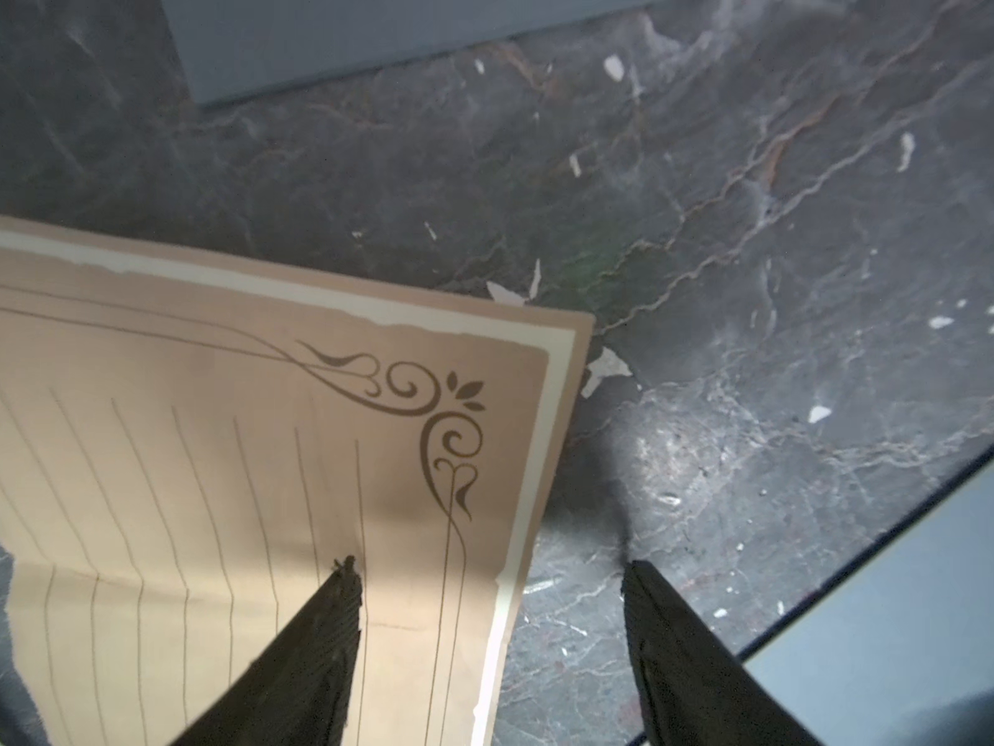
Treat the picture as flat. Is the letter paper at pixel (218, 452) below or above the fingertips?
above
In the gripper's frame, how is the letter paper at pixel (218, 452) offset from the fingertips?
6.1 cm to the left, then 2.8 cm up, then 1.2 cm forward
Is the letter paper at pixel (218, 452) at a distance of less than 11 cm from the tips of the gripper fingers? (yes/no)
yes
